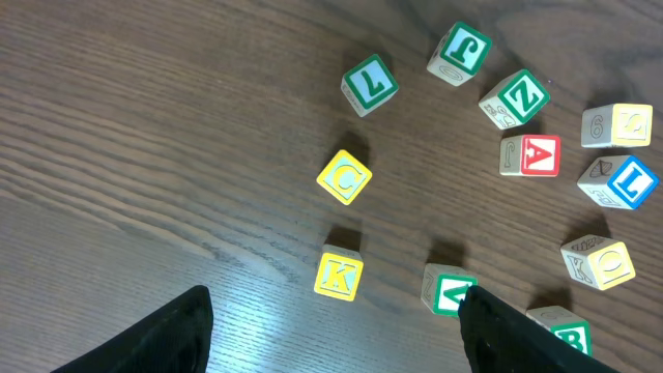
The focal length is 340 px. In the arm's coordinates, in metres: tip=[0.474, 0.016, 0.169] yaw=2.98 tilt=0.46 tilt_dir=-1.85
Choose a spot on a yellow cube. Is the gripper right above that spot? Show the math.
Yellow cube: pixel (344, 177)
Spot straight below the gripper: (319, 228)
Offset right in the image ≈ 0.017 m
Offset up in the image ≈ 0.040 m
Image right, in the arm's axes = (cos(yaw), sin(yaw)) = (cos(2.98), sin(2.98)) = (-0.987, 0.161)
Image up, in the arm's axes = (-sin(yaw), cos(yaw)) = (-0.161, -0.987)
Move = offset right · image right + offset up · image up = 0.017 · (-0.987, 0.161) + 0.040 · (-0.161, -0.987) = (-0.023, -0.037) m
Goal = tip + move = (0.474, 0.016) + (-0.023, -0.037) = (0.451, -0.021) m
Distance to move = √((-0.023)² + (-0.037)²) = 0.044 m
Lined up (within 0.02 m)? 0.044 ≥ 0.02, so no
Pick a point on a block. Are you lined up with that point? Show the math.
Block: pixel (617, 181)
Spot straight below the gripper: (319, 228)
Offset right in the image ≈ 0.220 m
Offset up in the image ≈ 0.040 m
Image right, in the arm's axes = (cos(yaw), sin(yaw)) = (cos(2.98), sin(2.98)) = (-0.987, 0.161)
Image up, in the arm's axes = (-sin(yaw), cos(yaw)) = (-0.161, -0.987)
Move = offset right · image right + offset up · image up = 0.220 · (-0.987, 0.161) + 0.040 · (-0.161, -0.987) = (-0.224, -0.004) m
Goal = tip + move = (0.474, 0.016) + (-0.224, -0.004) = (0.250, 0.012) m
Distance to move = √((-0.224)² + (-0.004)²) = 0.224 m
Lined up (within 0.02 m)? 0.224 ≥ 0.02, so no
